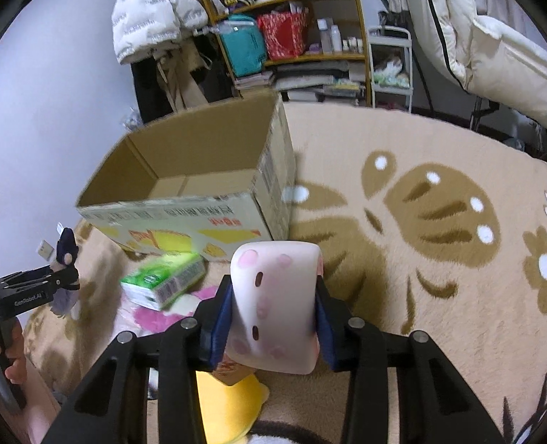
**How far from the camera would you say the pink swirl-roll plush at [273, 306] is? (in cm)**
9.7 cm

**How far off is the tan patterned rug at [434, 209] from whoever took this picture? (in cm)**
20.4 cm

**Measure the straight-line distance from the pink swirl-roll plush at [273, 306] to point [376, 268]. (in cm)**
13.4 cm

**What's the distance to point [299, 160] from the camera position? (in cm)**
30.8 cm

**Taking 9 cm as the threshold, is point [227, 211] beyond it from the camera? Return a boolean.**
True

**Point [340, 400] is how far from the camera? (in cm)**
12.9 cm

